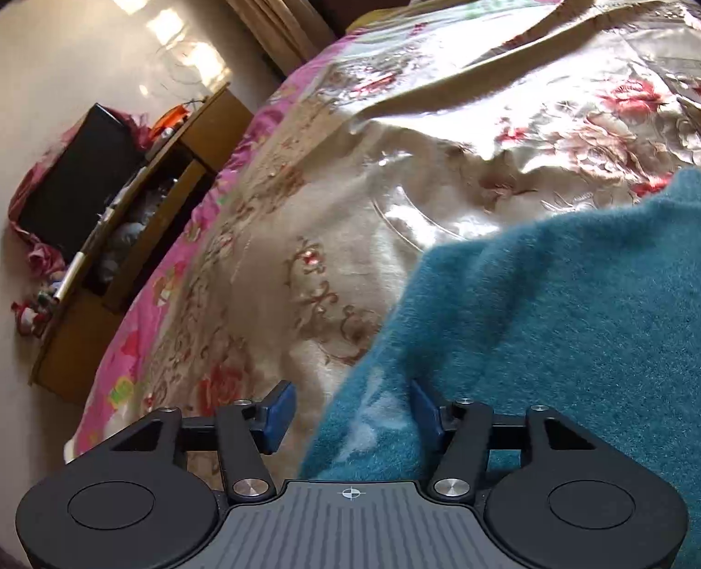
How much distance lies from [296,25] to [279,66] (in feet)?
1.061

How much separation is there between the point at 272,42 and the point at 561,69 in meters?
2.025

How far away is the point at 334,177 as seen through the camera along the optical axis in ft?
1.347

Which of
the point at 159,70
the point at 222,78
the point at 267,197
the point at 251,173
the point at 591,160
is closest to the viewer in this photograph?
the point at 591,160

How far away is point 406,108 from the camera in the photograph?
0.401 m

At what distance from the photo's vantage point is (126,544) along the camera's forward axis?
1.35 inches

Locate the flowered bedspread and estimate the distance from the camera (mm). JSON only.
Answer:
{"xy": [398, 171], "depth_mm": 342}

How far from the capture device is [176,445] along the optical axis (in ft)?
0.219

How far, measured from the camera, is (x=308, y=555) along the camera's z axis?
0.128 ft

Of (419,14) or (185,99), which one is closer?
(419,14)

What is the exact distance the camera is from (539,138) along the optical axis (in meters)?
0.267

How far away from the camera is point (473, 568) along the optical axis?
0.035 metres

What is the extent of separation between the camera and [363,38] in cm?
85.9

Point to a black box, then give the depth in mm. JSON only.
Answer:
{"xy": [76, 180], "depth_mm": 1045}

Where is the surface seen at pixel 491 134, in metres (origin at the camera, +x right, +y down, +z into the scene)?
(0.140, -0.153, 0.301)

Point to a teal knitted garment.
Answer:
[559,318]

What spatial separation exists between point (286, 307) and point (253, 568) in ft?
0.942

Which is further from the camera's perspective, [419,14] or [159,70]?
[159,70]

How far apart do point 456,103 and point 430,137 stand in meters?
0.090

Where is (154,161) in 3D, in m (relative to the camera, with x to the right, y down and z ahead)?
(-0.715, -0.460, 1.056)
